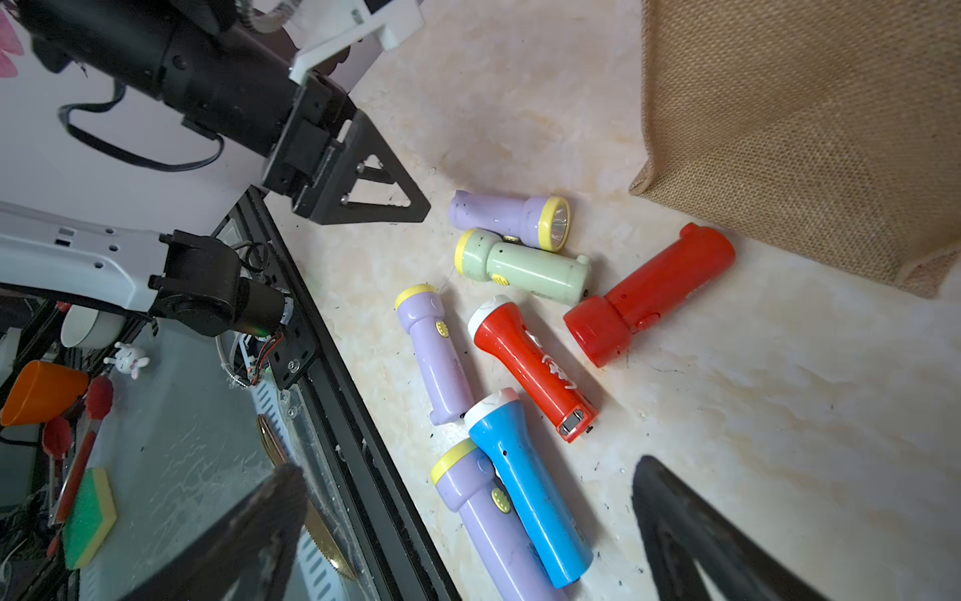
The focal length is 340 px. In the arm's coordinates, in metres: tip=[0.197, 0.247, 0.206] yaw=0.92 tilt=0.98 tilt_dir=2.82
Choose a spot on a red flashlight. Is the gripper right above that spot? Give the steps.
Red flashlight: pixel (605, 320)
Going straight down, the gripper lands at: (580, 469)
Gap right in the picture ≈ 0.037 m
Gap up in the picture ≈ 0.092 m
Picture right, in the arm's axes = (cos(yaw), sin(yaw)) = (cos(0.92), sin(0.92)) = (0.606, 0.796)
Picture up, in the arm's axes = (-sin(yaw), cos(yaw)) = (-0.796, 0.606)
Move = gap right · picture right + gap up · picture up = 0.037 · (0.606, 0.796) + 0.092 · (-0.796, 0.606) = (-0.051, 0.085) m
Target = tip + move = (0.197, 0.247) + (-0.051, 0.085) = (0.146, 0.332) m
Distance to move = √((-0.051)² + 0.085²) = 0.099 m
Lined up (within 0.02 m)? 0.099 ≥ 0.02, so no
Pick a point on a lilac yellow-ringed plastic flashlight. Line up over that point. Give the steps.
Lilac yellow-ringed plastic flashlight: pixel (418, 305)
Going straight down, the gripper lands at: (580, 469)
Gap right in the picture ≈ -0.125 m
Gap up in the picture ≈ 0.130 m
Picture right, in the arm's axes = (cos(yaw), sin(yaw)) = (cos(0.92), sin(0.92)) = (0.606, 0.796)
Picture up, in the arm's axes = (-sin(yaw), cos(yaw)) = (-0.796, 0.606)
Move = gap right · picture right + gap up · picture up = -0.125 · (0.606, 0.796) + 0.130 · (-0.796, 0.606) = (-0.179, -0.021) m
Target = tip + move = (0.197, 0.247) + (-0.179, -0.021) = (0.018, 0.226) m
Distance to move = √((-0.179)² + (-0.021)²) = 0.180 m
Lined up before the move (within 0.02 m)? 0.180 ≥ 0.02, so no
